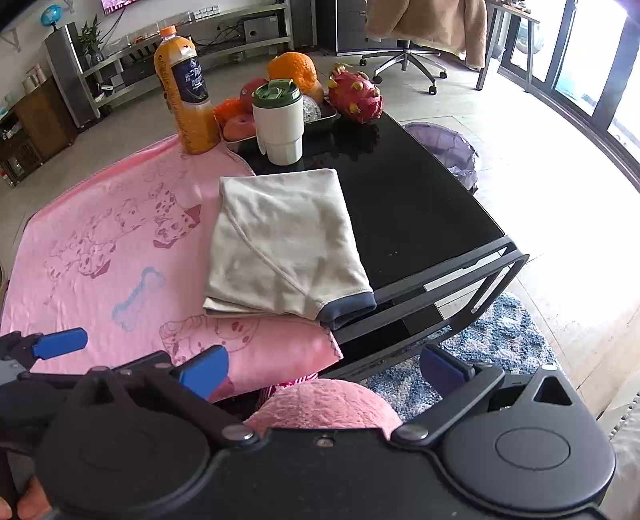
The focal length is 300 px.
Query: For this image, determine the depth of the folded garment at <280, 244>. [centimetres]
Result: About 39.5 cm.
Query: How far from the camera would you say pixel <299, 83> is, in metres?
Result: About 0.455 m.
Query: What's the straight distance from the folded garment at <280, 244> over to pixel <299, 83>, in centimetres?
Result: About 31.2 cm.
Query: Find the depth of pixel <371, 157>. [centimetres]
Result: About 50.8 cm.
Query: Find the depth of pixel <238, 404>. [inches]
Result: About 12.6 in.
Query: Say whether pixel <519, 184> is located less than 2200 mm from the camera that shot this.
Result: Yep.
